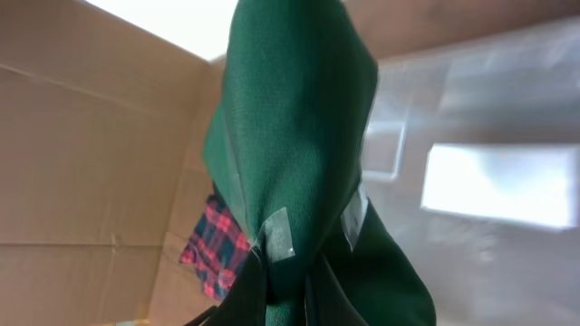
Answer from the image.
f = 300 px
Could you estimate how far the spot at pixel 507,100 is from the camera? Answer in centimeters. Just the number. 29.4
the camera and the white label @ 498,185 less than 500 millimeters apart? yes
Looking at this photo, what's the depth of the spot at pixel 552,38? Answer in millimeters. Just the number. 280
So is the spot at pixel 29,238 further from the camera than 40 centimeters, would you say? yes
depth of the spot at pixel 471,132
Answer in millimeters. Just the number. 311
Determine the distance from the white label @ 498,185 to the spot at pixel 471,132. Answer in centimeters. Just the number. 6.1
